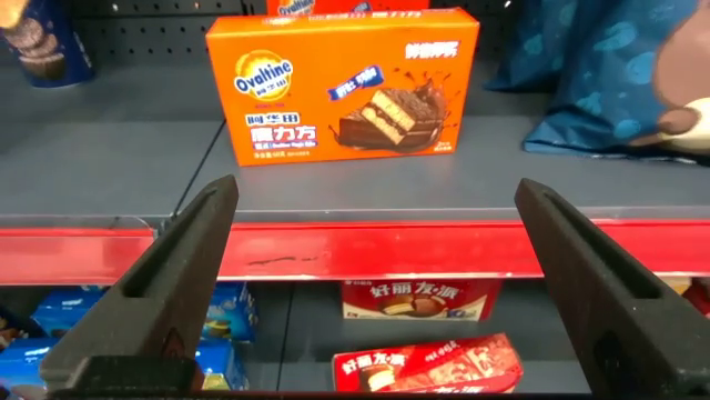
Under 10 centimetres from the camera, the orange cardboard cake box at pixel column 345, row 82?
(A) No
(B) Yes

A

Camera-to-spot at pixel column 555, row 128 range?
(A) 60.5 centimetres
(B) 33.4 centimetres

B

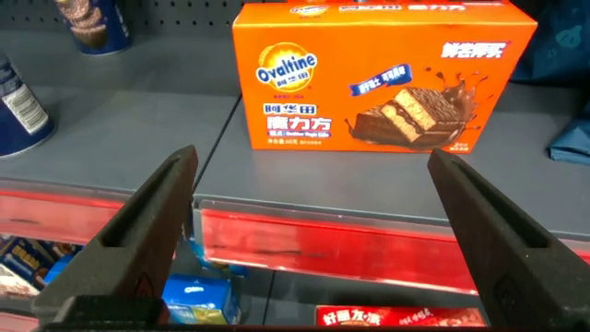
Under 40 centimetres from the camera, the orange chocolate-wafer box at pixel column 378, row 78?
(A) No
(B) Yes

B

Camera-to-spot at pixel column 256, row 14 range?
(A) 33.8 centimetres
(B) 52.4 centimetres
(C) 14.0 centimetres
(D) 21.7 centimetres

D

